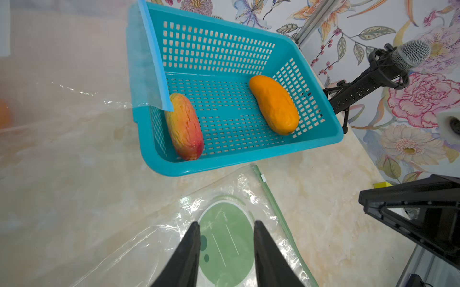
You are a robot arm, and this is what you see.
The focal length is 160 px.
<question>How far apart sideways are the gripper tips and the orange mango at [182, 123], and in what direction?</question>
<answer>Around 2.6 inches left.</answer>
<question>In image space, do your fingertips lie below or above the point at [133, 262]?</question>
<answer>The fingertips appear above the point at [133, 262] in the picture.</answer>
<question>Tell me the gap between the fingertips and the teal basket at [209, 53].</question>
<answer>Distance is 12.9 inches.</answer>
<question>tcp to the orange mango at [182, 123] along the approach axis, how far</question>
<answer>Roughly 6.4 inches ahead of the tips.</answer>
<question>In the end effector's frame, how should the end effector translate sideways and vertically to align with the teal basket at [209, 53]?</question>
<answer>It's 1.5 inches left and 3.4 inches up in the gripper's frame.</answer>
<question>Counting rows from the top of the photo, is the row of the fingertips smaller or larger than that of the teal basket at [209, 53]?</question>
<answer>The row number is larger for the fingertips.</answer>
